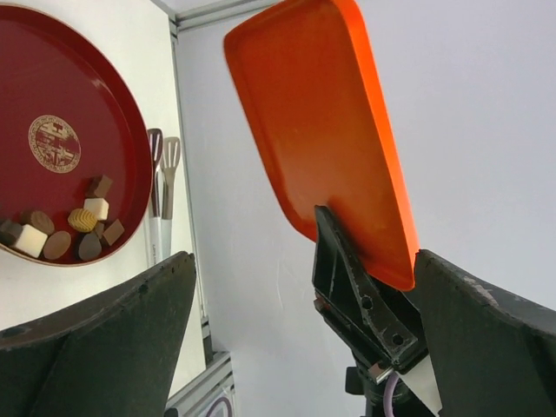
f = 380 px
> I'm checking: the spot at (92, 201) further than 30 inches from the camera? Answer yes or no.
No
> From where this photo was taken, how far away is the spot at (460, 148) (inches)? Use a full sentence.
The spot at (460, 148) lies at roughly 26.4 inches from the camera.
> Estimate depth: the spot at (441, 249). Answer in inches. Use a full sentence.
Seen from the camera, the spot at (441, 249) lies at a depth of 26.8 inches.
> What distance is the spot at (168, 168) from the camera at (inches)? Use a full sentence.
The spot at (168, 168) is at a depth of 25.2 inches.
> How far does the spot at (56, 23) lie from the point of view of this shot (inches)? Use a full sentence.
The scene depth at the spot at (56, 23) is 18.7 inches.
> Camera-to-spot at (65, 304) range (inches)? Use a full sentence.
From the lens, the spot at (65, 304) is about 18.4 inches away.
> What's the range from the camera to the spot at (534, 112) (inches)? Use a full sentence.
The estimated depth of the spot at (534, 112) from the camera is 24.8 inches.
